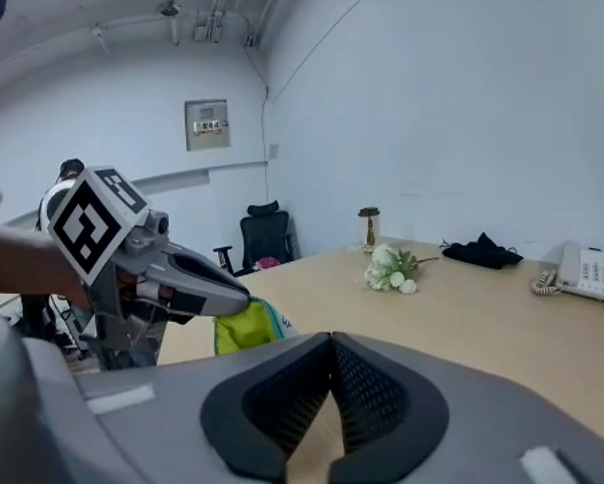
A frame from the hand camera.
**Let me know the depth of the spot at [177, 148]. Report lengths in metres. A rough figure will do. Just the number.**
1.92

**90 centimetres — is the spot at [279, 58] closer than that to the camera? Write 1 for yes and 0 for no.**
0

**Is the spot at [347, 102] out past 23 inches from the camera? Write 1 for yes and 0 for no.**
1

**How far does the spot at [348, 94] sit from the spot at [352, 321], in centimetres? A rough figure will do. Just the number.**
121

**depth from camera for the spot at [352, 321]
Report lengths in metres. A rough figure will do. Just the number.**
0.41

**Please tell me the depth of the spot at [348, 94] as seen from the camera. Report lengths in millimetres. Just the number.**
1006

